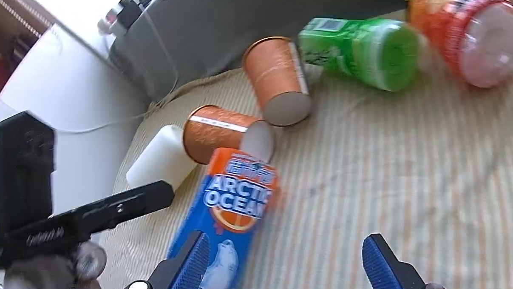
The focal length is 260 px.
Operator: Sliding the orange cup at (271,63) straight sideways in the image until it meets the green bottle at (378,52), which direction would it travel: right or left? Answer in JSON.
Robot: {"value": "right"}
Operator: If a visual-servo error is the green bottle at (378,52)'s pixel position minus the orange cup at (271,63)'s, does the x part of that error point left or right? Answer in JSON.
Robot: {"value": "right"}
